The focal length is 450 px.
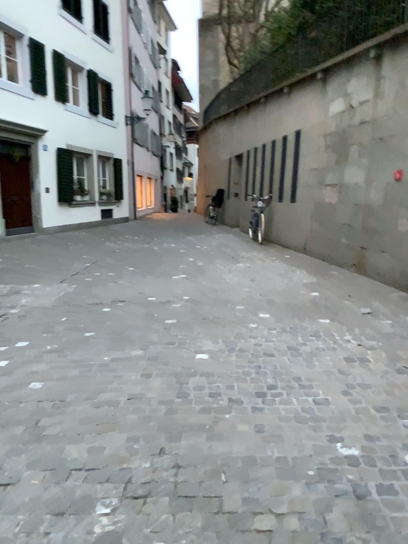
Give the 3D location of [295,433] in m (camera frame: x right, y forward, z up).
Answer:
(0.48, 2.32, -0.87)

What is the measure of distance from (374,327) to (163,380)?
195 centimetres

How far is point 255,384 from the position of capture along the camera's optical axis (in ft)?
9.57

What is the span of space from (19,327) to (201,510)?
3.10m

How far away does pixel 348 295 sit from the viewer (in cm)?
490

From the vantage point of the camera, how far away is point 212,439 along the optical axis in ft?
7.54

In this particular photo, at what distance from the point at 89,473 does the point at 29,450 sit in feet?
1.38

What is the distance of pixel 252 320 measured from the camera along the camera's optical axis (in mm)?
4227

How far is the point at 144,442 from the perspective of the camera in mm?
2305

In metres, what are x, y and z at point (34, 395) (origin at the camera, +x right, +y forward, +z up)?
(-1.10, 2.91, -0.84)

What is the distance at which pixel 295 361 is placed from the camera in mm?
3268

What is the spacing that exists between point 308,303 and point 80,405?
8.93 ft

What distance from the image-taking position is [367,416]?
2.46 meters

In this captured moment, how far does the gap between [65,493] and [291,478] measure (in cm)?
99

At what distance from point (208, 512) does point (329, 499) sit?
50 cm

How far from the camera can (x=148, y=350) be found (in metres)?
3.59

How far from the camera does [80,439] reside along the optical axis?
2.35m

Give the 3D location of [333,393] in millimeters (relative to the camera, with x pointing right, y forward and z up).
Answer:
(802, 2748, -781)
